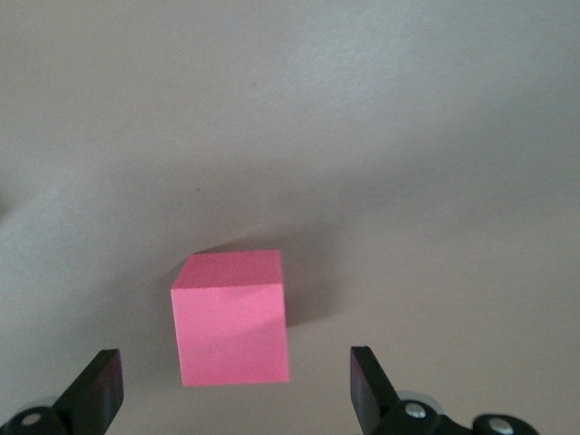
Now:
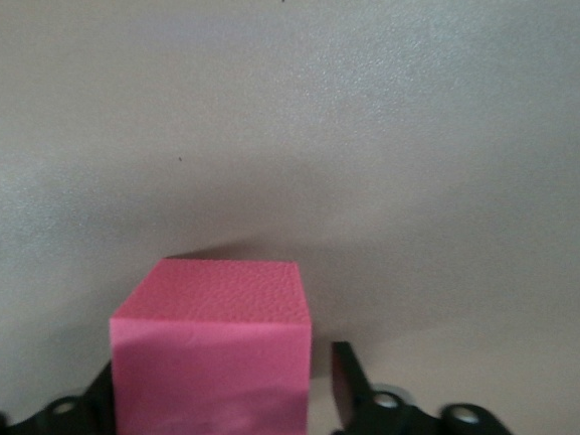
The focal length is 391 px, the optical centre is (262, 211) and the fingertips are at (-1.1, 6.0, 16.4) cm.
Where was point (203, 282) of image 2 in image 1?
[220, 266]
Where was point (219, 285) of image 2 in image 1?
[230, 267]
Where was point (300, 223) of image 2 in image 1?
[278, 222]
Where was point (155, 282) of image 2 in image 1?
[191, 268]
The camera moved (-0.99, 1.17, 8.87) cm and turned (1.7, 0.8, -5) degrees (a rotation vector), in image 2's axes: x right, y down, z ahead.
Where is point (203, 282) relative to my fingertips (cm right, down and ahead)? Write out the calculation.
Same point in image 1: (220, 266)
Lens distortion: small
With the camera's turn undone = (220, 266) rotated by (-1.7, -0.8, 5) degrees = (209, 274)
Parallax in y = 274 - 282 = -8 px, too small to triangulate
Depth by eye: about 14.7 cm
Right of the camera = (x - centre x) * depth / focal length = (203 - 262) * 14.7 / 391 = -2.2 cm
Down from the camera = (y - centre y) * depth / focal length = (282 - 211) * 14.7 / 391 = 2.7 cm
Offset = (right, down, depth) - fingertips = (-2.2, 2.7, 14.7) - (-1.1, 6.0, 16.4) = (-1.1, -3.3, -1.7) cm
Would the fingertips close on that exact spot? no
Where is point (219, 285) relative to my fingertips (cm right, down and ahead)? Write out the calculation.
Same point in image 1: (230, 267)
Lens distortion: small
With the camera's turn undone = (230, 267) rotated by (-1.7, -0.8, 5) degrees = (219, 276)
Parallax in y = 276 - 285 = -9 px, too small to triangulate
Depth by eye: about 14.5 cm
Right of the camera = (x - centre x) * depth / focal length = (219 - 262) * 14.5 / 391 = -1.6 cm
Down from the camera = (y - centre y) * depth / focal length = (285 - 211) * 14.5 / 391 = 2.7 cm
Offset = (right, down, depth) - fingertips = (-1.6, 2.7, 14.5) - (-1.1, 6.0, 16.4) = (-0.5, -3.3, -1.9) cm
Would the fingertips close on that exact spot? no
